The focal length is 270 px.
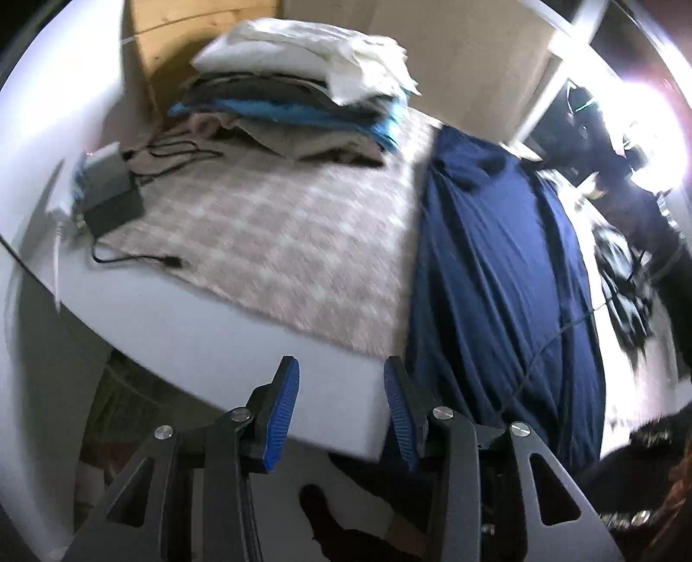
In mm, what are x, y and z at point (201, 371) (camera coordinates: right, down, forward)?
(-97, 55, 159)

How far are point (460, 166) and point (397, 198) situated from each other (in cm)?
16.4

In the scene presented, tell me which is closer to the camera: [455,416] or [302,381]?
[455,416]

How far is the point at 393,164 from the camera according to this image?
1.057 feet

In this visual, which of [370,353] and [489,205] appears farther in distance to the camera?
[489,205]

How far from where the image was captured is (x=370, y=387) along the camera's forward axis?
0.179m

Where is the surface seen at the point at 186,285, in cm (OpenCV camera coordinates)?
(-12.3, -0.5, 18.5)

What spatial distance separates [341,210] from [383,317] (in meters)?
0.114

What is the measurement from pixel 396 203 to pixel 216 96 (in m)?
0.244

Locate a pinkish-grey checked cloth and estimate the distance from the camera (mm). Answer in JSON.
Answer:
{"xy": [277, 233], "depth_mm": 223}

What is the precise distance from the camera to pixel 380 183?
29.1 centimetres

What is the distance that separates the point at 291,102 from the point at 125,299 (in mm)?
242

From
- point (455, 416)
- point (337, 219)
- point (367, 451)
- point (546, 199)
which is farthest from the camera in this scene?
point (546, 199)

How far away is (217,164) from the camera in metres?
0.252

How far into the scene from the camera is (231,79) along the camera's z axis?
8.07 inches

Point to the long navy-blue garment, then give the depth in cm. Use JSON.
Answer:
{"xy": [497, 268], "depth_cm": 27.0}

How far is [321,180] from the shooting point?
268mm

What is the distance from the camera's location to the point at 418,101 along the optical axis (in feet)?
1.489

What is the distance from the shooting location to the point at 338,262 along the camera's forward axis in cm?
22.3
